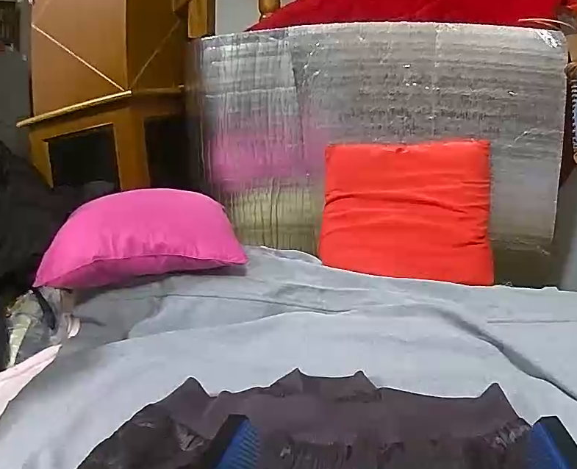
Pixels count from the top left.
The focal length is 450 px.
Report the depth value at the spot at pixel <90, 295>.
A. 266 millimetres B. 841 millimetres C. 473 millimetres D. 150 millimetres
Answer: B
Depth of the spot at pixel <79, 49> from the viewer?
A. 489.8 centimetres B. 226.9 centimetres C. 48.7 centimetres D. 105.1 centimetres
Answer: D
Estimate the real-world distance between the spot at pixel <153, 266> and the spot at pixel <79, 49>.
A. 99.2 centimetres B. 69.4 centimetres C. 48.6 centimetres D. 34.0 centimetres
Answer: B
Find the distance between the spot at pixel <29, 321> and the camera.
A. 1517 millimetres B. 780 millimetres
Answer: B
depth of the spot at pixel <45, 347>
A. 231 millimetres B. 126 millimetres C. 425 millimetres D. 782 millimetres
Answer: D
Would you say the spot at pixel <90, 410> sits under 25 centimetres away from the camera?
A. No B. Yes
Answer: A
